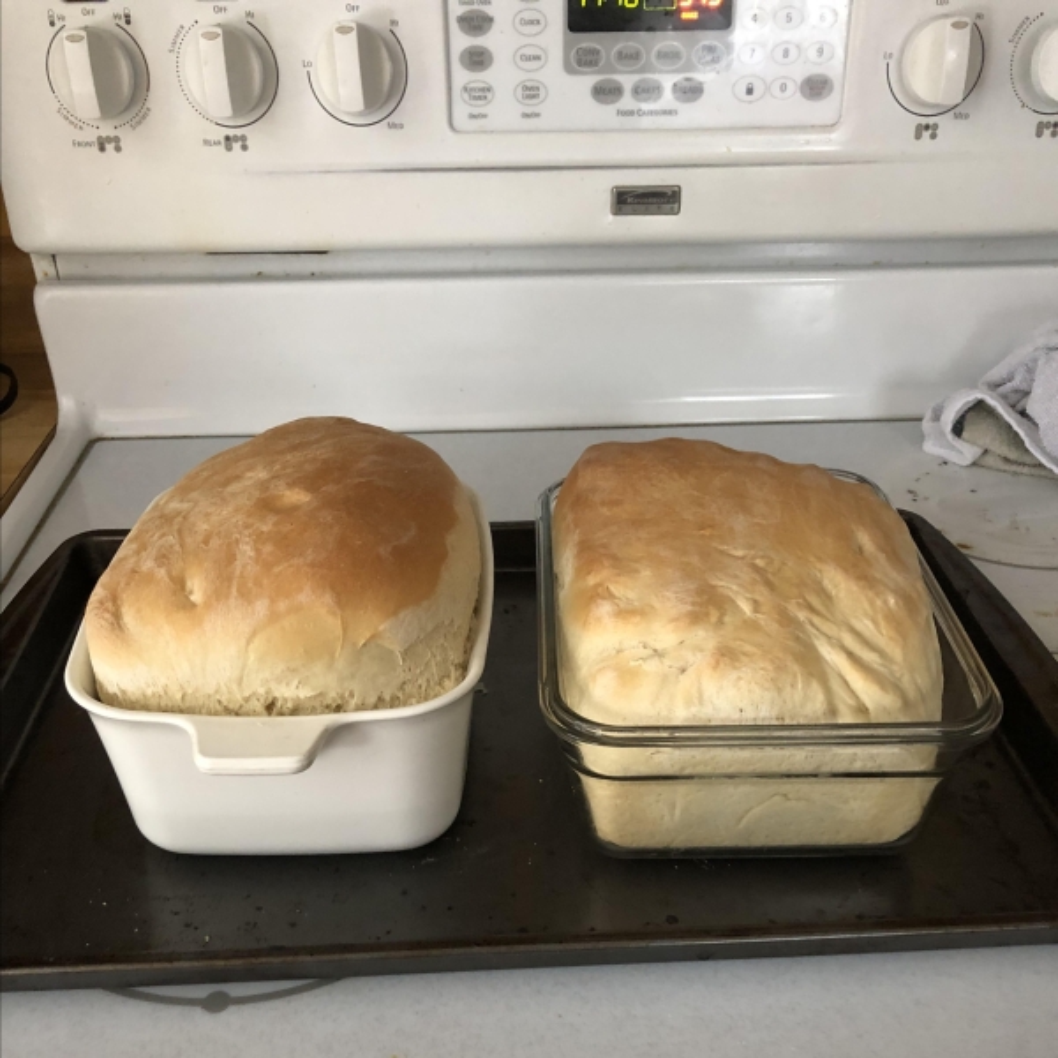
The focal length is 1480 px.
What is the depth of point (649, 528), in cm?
52.3
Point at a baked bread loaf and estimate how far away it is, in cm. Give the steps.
Location: (739, 648)
Opposite edges: (623, 447), (859, 845)
Size in the image = √((859 − 623)² + (845 − 447)²) = 463 px
Real size ≈ 15.2 cm
Depth = focal length × real size ÷ size in the image = 1480 × 15.2 ÷ 463 = 48.6 cm
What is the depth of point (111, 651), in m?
0.48
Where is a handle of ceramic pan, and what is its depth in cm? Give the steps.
Location: (256, 743)
Opposite edges: (193, 745), (325, 739)
Size in the image = √((325 − 193)² + (745 − 739)²) = 132 px
Real size ≈ 4.0 cm
Depth = focal length × real size ÷ size in the image = 1480 × 4.0 ÷ 132 = 44.8 cm
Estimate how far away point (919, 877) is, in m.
0.48
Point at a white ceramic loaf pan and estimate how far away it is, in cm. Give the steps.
Location: (291, 766)
Opposite edges: (119, 780), (464, 752)
Size in the image = √((464 − 119)² + (780 − 752)²) = 346 px
Real size ≈ 11.1 cm
Depth = focal length × real size ÷ size in the image = 1480 × 11.1 ÷ 346 = 47.5 cm
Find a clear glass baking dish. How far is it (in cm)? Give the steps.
Location: (762, 760)
Opposite edges: (565, 753), (988, 736)
Size in the image = √((988 − 565)² + (753 − 736)²) = 423 px
Real size ≈ 13.5 cm
Depth = focal length × real size ÷ size in the image = 1480 × 13.5 ÷ 423 = 47.2 cm
